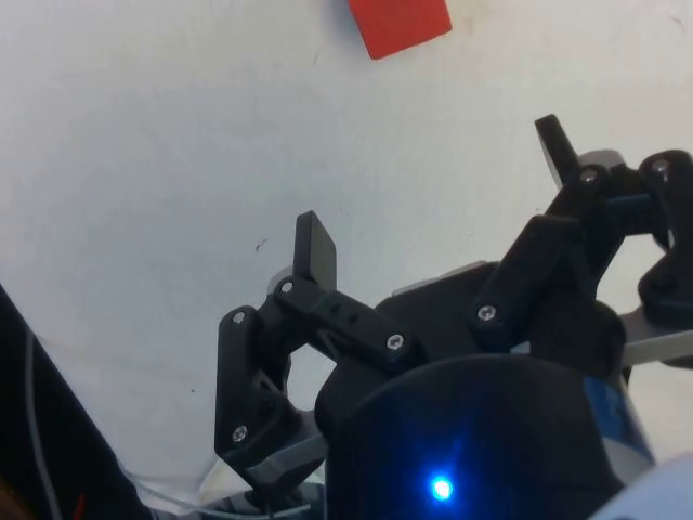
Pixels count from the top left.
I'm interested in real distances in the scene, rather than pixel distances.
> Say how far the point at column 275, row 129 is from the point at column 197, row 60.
7.0 centimetres
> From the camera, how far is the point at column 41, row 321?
61.5 centimetres
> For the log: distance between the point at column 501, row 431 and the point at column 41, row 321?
59.3 centimetres
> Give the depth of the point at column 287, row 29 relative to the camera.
42.5 centimetres
